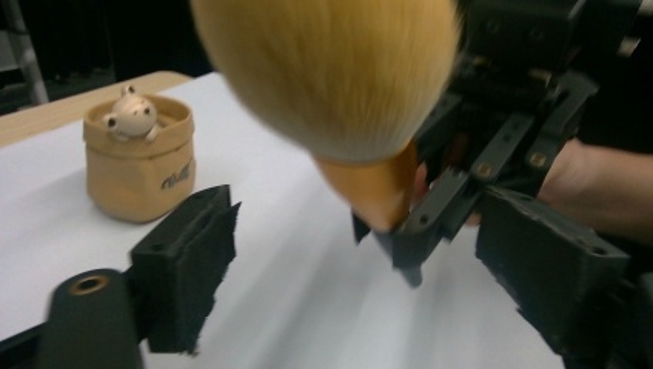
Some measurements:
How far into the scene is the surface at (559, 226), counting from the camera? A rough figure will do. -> The depth is 8cm.
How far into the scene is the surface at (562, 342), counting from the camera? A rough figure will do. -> The depth is 7cm.
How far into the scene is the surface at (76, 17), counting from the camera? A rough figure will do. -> The depth is 165cm.
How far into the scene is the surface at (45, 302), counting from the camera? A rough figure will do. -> The depth is 20cm.
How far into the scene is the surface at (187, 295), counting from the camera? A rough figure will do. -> The depth is 7cm.
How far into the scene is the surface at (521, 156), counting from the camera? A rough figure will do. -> The depth is 15cm.
